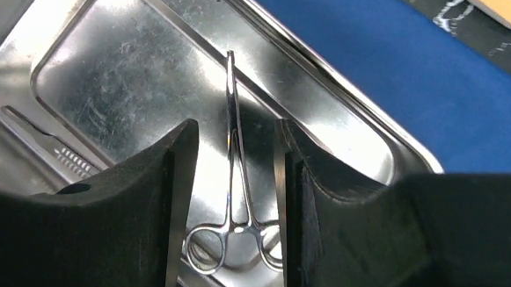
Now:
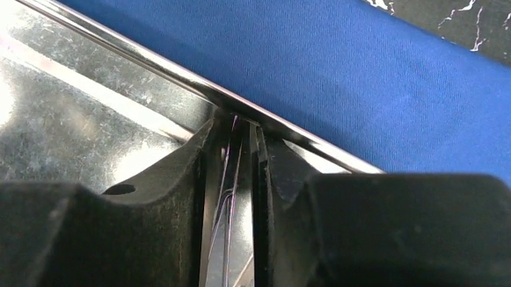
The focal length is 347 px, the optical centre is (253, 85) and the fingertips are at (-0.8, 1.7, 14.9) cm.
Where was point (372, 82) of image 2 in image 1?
[426, 86]
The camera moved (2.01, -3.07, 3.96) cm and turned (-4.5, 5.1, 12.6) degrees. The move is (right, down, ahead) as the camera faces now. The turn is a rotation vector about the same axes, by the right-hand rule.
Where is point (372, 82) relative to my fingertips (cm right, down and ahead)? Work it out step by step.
Match in image 1: (426, 86)
Lens distortion: small
With the camera's turn undone = (426, 86) rotated by (4.5, -5.1, -12.6) degrees = (384, 26)
Disparity in y = 26 - 82 = -56 px
Pixels from centre = 26 - 85 = -59 px
Depth = (focal length · move down - pixels from centre · move ahead) / disparity = (347 · (-3.07) - (-59) · 3.96) / (-56) = (-1065.29 - (-233.64)) / (-56) = -831.65 / (-56) = 14.9 cm
Right of the camera = (x - centre x) · depth / focal length = (372 - 253) · 14.9 / 347 = 5.1 cm
Down from the camera = (y - centre y) · depth / focal length = (82 - 85) · 14.9 / 347 = -0.1 cm
Offset = (right, down, depth) - fingertips = (5.1, -0.1, 14.9) - (-0.8, 1.7, 14.9) = (5.9, -1.8, 0.0) cm
Between the fingers? no
